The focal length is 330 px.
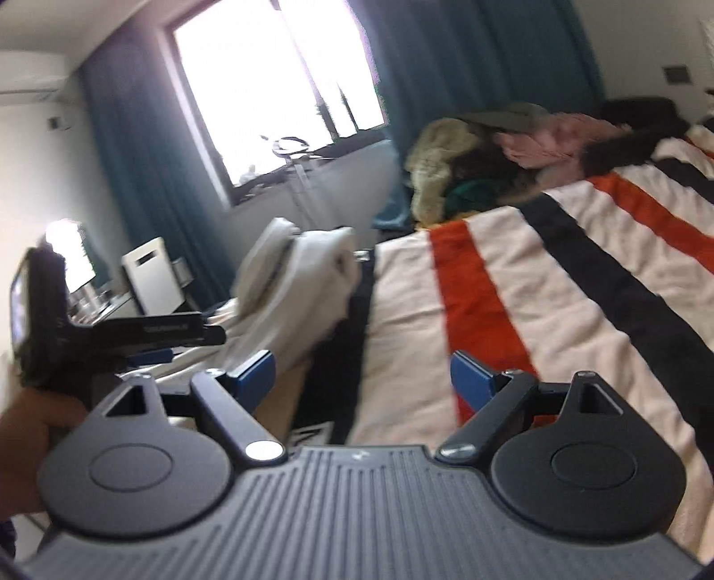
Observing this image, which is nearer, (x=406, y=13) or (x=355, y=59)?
(x=406, y=13)

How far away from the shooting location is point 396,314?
1.713 ft

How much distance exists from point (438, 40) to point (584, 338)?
1.707 metres

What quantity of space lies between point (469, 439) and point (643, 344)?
0.333 meters

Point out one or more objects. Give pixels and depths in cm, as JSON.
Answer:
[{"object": "striped bedspread", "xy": [558, 276], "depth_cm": 43.5}]

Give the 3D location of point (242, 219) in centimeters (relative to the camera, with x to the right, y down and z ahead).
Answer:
(-73.1, -34.8, 190.4)

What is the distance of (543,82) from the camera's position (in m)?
1.432

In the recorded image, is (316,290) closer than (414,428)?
No

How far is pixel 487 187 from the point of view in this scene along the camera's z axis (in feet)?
4.053

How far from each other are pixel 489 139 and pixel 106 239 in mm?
2258

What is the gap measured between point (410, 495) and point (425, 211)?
138.8 cm

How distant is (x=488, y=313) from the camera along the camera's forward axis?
16.76 inches

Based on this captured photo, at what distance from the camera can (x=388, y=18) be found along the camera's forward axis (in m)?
1.354

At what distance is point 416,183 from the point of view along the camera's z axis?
55.90 inches

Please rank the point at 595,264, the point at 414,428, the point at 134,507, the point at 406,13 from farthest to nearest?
the point at 406,13 → the point at 595,264 → the point at 414,428 → the point at 134,507

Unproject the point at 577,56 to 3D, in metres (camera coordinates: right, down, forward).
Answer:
(1.260, -1.299, 1.329)

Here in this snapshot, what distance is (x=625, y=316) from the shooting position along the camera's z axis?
30.1 cm

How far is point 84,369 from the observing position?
148 mm
